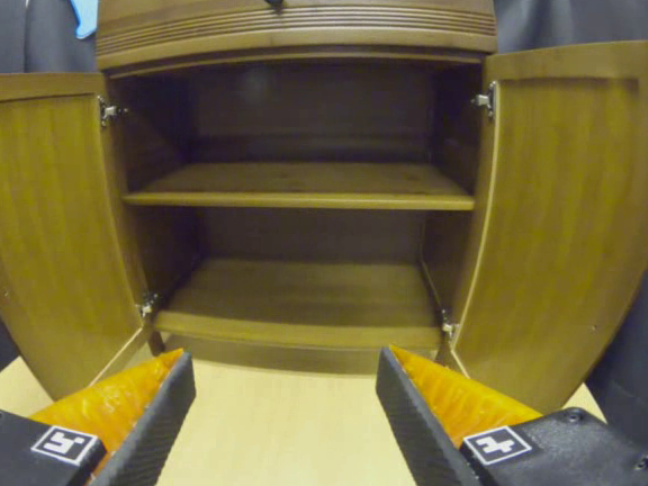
[request] Okay, pixel (181, 36) versus pixel (466, 335): which one's closer to the camera?
[reply] pixel (181, 36)
[request] Check if pixel (523, 183) is closer to camera than pixel (294, 415).
[reply] yes
[request] How far is pixel (145, 467) from where the picture was taken? Report lengths in centimetres.
[reply] 7.7cm
[request] What depth does the camera see pixel (17, 129) at? Report lengths in centimetres.
[reply] 29.6cm
[request] How far off is pixel (452, 105) from whoever took this picture? Report lengths in centimetres.
[reply] 57.9cm
